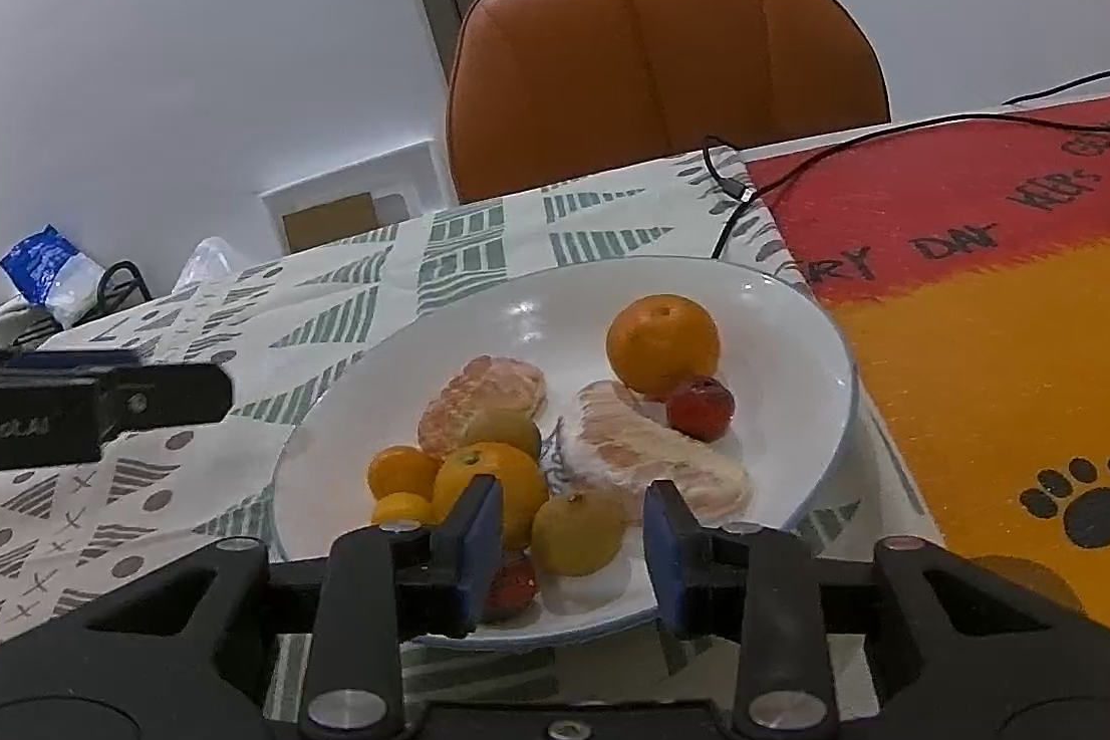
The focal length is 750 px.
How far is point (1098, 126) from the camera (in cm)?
45.1
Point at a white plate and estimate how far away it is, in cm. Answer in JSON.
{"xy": [785, 355], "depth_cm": 26.1}
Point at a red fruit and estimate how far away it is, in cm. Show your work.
Position in the image: (701, 411)
Endpoints: (672, 392), (729, 421)
Apparent span = √((729 − 672)² + (421 − 392)²) = 64 px
Real span ≈ 2.3 cm
Distance = focal length × real span / apparent span = 750 × 2.3 / 64 = 27.0 cm
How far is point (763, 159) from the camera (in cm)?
53.2
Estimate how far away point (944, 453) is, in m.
0.239
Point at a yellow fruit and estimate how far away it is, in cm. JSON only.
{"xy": [523, 487], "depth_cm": 23.2}
